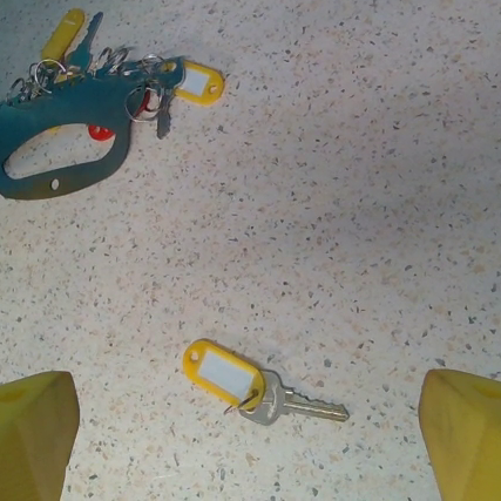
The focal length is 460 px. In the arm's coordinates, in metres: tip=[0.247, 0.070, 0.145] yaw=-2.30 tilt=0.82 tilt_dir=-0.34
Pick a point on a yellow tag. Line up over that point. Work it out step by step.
Yellow tag: at (257, 386)
Where the gripper would land: (357, 372)
Gap right in the image ≈ -0.049 m
Gap up in the image ≈ -0.006 m
Image right, in the arm's axes = (cos(yaw), sin(yaw)) = (cos(-2.30), sin(-2.30)) = (-0.666, -0.746)
Image up, in the arm's axes = (-sin(yaw), cos(yaw)) = (0.746, -0.666)
Move = gap right × image right + gap up × image up = -0.049 × (-0.666, -0.746) + (-0.006) × (0.746, -0.666) = (0.028, 0.041) m
Goal = tip + move = (0.247, 0.070) + (0.028, 0.041) = (0.275, 0.111) m
Length of the move = √(0.028² + 0.041²) = 0.050 m
Lined up already (within 0.02 m)? 0.050 ≥ 0.02, so no
